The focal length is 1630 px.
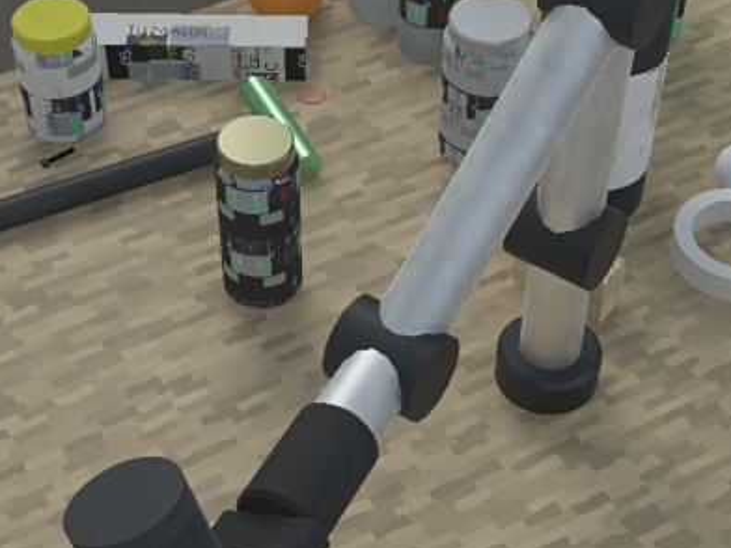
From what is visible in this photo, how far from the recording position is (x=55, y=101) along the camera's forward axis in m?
1.33

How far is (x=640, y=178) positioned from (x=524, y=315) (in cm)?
21.3

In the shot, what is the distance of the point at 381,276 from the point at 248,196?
0.16m

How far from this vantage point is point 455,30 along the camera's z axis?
1.26 meters

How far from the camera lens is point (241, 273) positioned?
1.21 m

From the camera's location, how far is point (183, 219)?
1312 millimetres

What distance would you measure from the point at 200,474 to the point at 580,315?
0.29 m

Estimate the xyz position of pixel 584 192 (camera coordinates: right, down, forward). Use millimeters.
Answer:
(140, -52, 1038)

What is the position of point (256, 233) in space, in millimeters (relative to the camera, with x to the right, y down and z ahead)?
(-79, -29, 1180)

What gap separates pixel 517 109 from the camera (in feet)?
3.12

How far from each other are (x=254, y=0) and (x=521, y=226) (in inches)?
18.91

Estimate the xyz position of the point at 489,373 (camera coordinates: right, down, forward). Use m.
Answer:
(0.092, 0.074, 1.203)

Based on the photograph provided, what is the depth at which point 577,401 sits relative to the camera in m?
1.17

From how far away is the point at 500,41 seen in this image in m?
1.25

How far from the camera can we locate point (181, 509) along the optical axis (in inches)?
30.85

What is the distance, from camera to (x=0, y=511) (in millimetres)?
1116
